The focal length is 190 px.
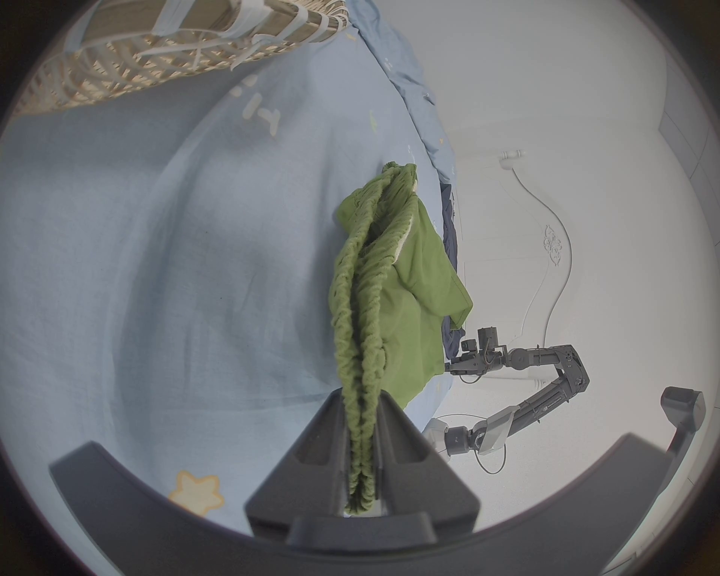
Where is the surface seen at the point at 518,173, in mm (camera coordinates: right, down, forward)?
(1005, -719, 896)

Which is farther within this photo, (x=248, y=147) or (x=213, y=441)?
(x=248, y=147)

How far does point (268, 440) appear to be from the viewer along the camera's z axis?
10.0cm

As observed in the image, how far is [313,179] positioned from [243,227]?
7.7cm

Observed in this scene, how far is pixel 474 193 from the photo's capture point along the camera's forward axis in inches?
41.08

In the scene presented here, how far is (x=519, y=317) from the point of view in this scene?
785 millimetres

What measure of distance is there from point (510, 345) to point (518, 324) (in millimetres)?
111

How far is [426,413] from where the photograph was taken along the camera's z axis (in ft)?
1.490

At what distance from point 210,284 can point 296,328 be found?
64 millimetres

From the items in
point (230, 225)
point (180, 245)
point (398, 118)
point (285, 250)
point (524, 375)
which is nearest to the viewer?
point (180, 245)

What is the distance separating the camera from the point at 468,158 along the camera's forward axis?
3.643 ft

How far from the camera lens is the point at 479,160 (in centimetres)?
106.5

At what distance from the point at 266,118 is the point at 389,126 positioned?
305mm

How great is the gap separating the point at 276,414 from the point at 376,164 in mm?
303

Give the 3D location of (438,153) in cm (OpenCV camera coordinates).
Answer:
(31.1, -52.4, 63.1)

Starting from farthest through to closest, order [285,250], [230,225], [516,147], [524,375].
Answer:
[516,147] > [524,375] > [285,250] > [230,225]

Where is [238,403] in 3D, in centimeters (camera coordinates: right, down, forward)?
(-6.8, 6.5, 9.0)

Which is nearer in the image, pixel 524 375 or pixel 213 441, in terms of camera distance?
pixel 213 441

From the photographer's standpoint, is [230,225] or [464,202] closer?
[230,225]

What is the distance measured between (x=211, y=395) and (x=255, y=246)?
0.086 m

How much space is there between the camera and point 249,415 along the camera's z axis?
9.4 cm

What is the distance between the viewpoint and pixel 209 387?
0.078 m

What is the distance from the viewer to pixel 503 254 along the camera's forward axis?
2.914ft
